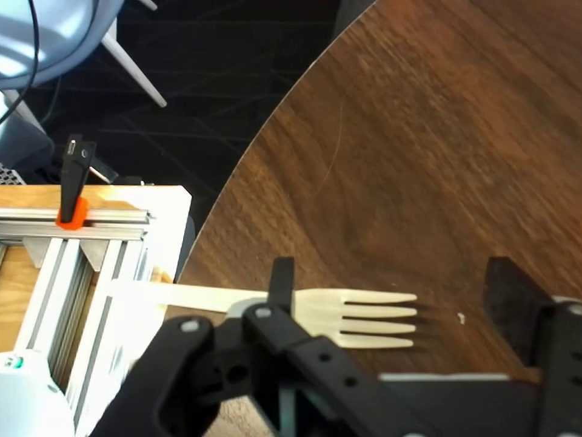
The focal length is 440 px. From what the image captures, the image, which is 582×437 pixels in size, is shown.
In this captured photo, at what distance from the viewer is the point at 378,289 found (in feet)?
0.611

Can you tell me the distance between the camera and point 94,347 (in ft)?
1.427

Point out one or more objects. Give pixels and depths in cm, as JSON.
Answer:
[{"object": "metal-rail stand", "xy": [46, 281], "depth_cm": 47.5}]

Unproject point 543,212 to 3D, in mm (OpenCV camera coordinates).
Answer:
(107, -3, 183)

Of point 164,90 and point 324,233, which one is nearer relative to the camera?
point 324,233

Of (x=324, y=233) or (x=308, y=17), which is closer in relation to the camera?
(x=324, y=233)

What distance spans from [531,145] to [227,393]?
0.167 m

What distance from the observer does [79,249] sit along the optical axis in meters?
0.487

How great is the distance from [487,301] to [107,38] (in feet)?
5.104

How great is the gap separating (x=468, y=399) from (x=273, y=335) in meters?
0.045

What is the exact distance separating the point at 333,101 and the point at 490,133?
78 mm

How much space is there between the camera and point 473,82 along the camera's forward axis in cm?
21.5

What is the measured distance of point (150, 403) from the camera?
0.087 meters

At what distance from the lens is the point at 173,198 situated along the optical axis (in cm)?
52.8

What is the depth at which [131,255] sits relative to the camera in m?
0.471

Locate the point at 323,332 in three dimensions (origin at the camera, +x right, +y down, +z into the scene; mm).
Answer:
(14, 47, 183)

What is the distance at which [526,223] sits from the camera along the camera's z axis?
0.600ft

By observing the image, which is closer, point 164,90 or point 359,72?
point 359,72
